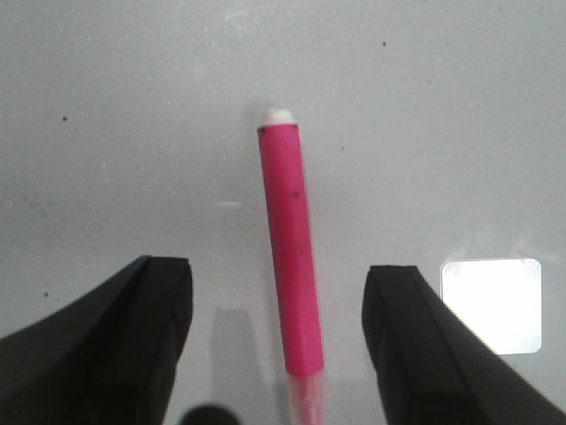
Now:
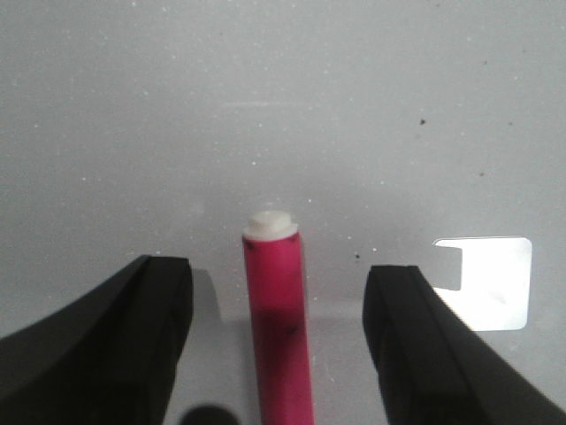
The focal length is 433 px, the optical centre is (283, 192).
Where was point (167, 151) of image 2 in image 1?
[202, 74]
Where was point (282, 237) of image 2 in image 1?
[287, 122]
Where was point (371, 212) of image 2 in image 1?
[351, 114]
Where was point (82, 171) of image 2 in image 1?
[141, 90]
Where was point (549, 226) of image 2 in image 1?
[481, 120]
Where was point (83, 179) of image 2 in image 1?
[142, 95]
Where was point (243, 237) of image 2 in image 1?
[258, 129]
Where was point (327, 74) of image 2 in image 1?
[316, 15]
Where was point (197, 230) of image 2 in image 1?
[224, 132]
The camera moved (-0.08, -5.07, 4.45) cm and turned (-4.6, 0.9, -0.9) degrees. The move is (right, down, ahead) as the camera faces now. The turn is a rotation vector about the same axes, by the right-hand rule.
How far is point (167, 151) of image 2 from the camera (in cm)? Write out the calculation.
Same point in image 1: (202, 74)
Lens distortion: small
Corrected for the turn = (202, 74) rotated by (4.6, -0.9, 0.9) degrees = (195, 34)
Disparity in y = 34 - 151 = -117 px
Pixels from centre = 34 - 192 = -158 px
Depth = (focal length · move down - pixels from centre · move ahead) / disparity = (433 · (-5.07) - (-158) · 4.45) / (-117) = (-2195.31 - (-703.1)) / (-117) = -1492.21 / (-117) = 12.8 cm
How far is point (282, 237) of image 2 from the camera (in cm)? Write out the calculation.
Same point in image 1: (287, 122)
Lens distortion: small
Corrected for the turn = (287, 122) rotated by (4.6, -0.9, 0.9) degrees = (282, 86)
Disparity in y = 86 - 237 = -151 px
Pixels from centre = 86 - 192 = -106 px
Depth = (focal length · move down - pixels from centre · move ahead) / disparity = (433 · (-5.07) - (-106) · 4.45) / (-151) = (-2195.31 - (-471.7)) / (-151) = -1723.61 / (-151) = 11.4 cm
